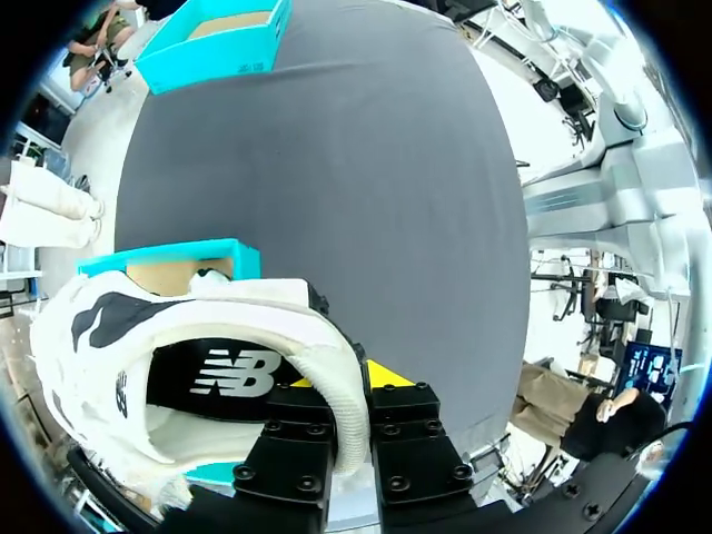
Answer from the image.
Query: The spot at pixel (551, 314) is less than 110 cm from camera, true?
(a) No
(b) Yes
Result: (a) No
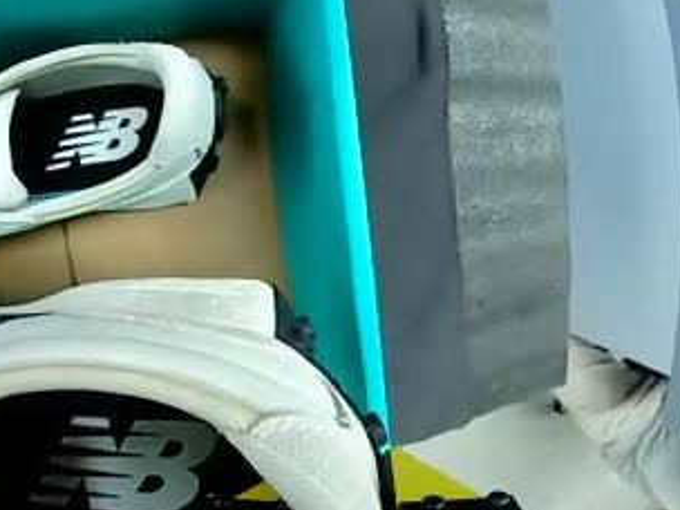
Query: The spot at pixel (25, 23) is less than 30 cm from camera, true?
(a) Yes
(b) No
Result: (a) Yes
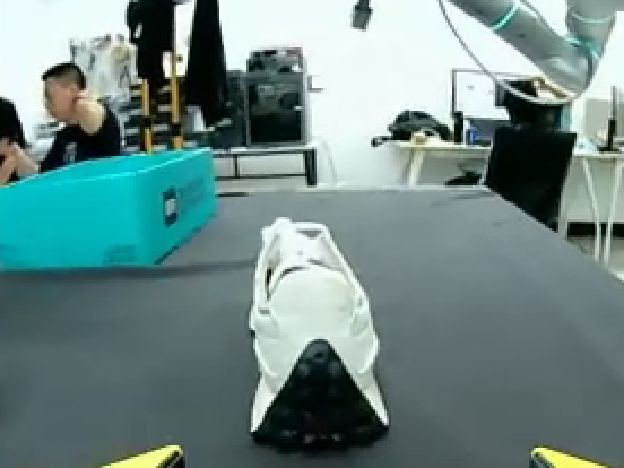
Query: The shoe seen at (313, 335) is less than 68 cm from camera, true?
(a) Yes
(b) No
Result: (a) Yes
